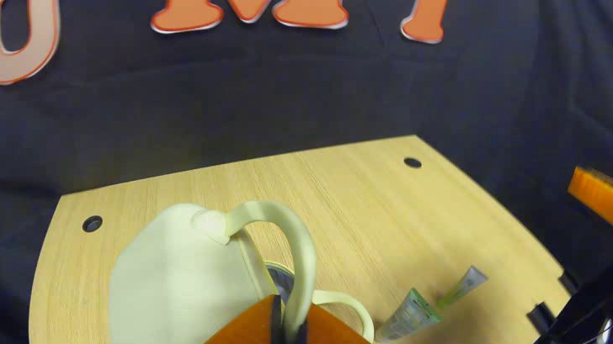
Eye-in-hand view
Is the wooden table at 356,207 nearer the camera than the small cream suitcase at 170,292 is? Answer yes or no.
No
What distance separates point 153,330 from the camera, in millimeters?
111 millimeters
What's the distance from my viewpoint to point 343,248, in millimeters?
513 millimeters
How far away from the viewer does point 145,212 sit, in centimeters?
55.0 centimeters
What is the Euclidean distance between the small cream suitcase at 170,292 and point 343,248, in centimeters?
42.8 centimeters
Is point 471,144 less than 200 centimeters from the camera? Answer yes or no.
Yes
